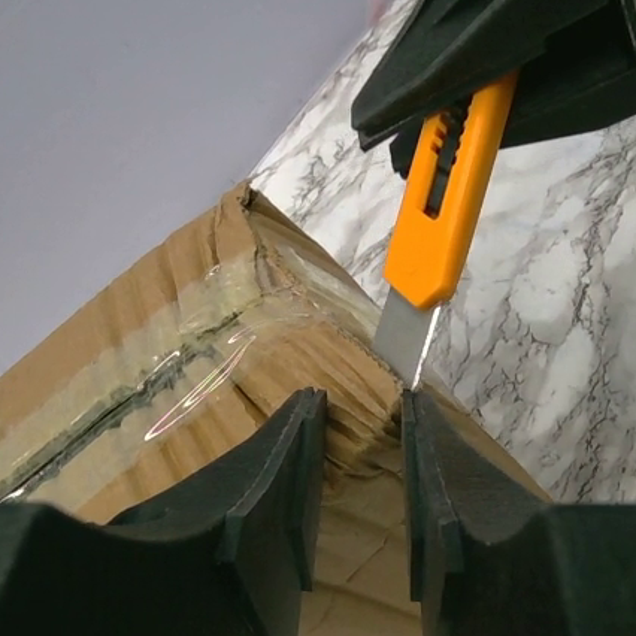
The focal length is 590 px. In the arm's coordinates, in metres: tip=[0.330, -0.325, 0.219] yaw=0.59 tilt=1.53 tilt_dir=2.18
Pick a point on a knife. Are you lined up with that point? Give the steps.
Knife: at (460, 139)
Spot straight below the gripper: (363, 406)
Gap right in the picture ≈ 0.036 m
Gap up in the picture ≈ 0.074 m
Picture right, in the arm's axes = (cos(yaw), sin(yaw)) = (cos(0.59), sin(0.59)) = (0.831, 0.556)
Picture up, in the arm's axes = (-sin(yaw), cos(yaw)) = (-0.556, 0.831)
Move = gap right · picture right + gap up · picture up = 0.036 · (0.831, 0.556) + 0.074 · (-0.556, 0.831) = (-0.011, 0.082) m
Goal = tip + move = (0.330, -0.325) + (-0.011, 0.082) = (0.319, -0.243) m
Length of the move = √((-0.011)² + 0.082²) = 0.083 m
Lined up (within 0.02 m)? 0.083 ≥ 0.02, so no
